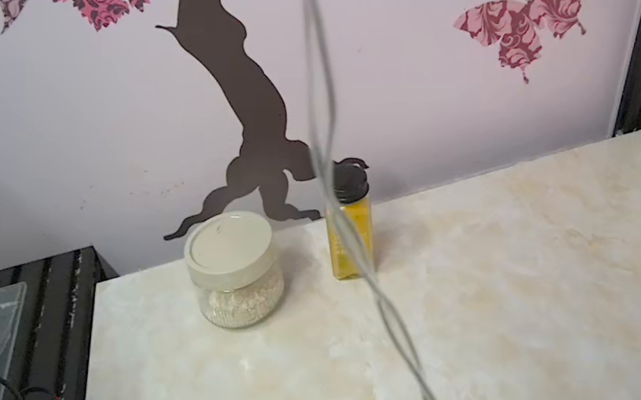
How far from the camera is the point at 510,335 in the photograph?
0.471 m

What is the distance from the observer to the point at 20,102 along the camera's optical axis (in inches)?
21.39

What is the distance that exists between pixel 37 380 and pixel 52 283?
0.123 m

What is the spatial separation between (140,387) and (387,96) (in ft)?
1.267

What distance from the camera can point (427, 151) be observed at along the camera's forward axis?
0.688m

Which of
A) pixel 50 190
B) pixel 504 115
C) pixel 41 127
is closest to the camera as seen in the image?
pixel 41 127

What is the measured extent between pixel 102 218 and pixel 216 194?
4.91 inches

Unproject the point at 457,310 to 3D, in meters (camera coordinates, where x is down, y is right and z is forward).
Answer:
(0.099, 0.135, 0.503)

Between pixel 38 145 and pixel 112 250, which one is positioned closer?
pixel 38 145

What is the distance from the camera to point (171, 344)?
51.9cm

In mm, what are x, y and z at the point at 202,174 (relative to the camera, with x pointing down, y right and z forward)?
(-29, -133, 634)

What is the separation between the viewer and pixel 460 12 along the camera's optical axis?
1.949ft

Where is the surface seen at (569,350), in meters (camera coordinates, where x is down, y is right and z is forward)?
(0.126, 0.224, 0.450)

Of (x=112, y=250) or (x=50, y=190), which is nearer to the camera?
(x=50, y=190)

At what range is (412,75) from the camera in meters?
0.625

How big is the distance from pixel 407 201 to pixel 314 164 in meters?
0.124

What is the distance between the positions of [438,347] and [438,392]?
43 mm

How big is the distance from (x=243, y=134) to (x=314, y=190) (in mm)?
119

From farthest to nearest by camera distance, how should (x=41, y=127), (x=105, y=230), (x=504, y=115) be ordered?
(x=504, y=115) > (x=105, y=230) > (x=41, y=127)

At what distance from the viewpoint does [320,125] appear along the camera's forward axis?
632 millimetres

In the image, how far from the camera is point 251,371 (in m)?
0.483

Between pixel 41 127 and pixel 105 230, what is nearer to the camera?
pixel 41 127

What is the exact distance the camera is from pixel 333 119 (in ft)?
2.054
